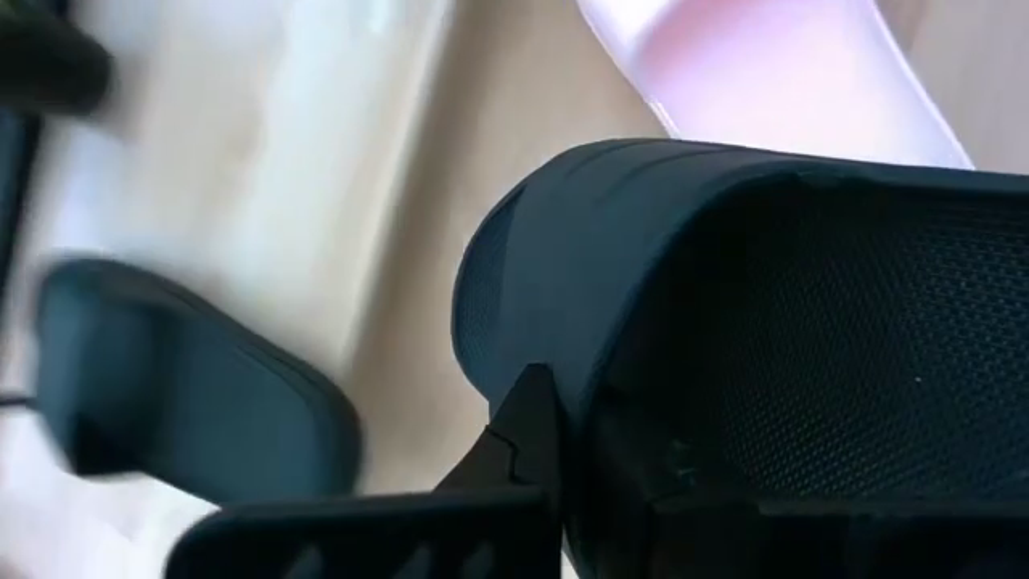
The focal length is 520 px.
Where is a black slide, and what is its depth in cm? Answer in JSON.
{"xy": [177, 401], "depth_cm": 26.7}
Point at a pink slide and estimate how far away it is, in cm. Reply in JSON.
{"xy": [777, 74], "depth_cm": 23.8}
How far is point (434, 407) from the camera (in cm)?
29.0
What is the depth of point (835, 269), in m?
0.13
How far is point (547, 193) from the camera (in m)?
0.14
